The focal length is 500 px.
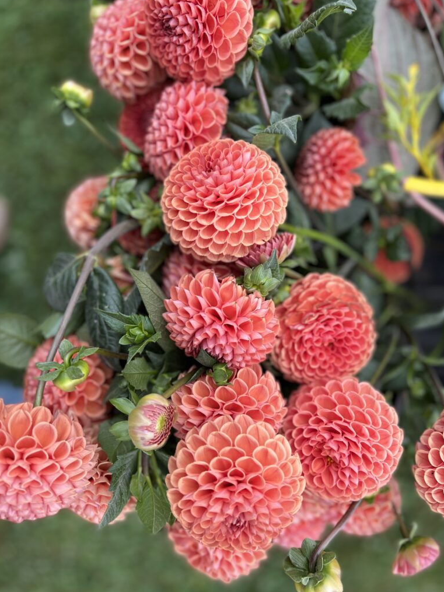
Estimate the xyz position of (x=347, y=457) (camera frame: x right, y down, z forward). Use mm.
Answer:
(82, 105, 326)

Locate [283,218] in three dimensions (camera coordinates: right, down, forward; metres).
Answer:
(0.04, -0.05, 0.34)

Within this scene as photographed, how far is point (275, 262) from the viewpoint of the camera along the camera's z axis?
0.33 metres

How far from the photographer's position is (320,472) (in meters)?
0.34

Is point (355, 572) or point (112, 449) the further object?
point (355, 572)

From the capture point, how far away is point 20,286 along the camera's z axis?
0.97 meters

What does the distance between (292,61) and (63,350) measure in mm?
325

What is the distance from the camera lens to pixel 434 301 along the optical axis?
0.66 meters

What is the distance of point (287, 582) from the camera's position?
919 millimetres

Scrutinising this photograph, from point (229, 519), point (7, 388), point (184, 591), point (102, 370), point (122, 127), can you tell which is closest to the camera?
point (229, 519)

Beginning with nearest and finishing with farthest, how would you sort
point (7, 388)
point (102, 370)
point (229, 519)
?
point (229, 519) < point (102, 370) < point (7, 388)

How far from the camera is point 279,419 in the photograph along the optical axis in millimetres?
324

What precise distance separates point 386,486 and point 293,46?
379 millimetres

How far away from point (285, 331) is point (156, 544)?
0.74 meters

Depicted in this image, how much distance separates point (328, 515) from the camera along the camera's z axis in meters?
0.41

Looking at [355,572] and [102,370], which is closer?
[102,370]

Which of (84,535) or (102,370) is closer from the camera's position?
(102,370)

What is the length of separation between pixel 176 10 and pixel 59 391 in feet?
0.92

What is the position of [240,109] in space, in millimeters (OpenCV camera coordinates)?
(16, -155, 415)

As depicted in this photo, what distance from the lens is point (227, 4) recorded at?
13.2 inches

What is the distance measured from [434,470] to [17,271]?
2.78ft

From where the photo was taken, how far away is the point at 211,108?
373mm

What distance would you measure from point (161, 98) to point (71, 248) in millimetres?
602
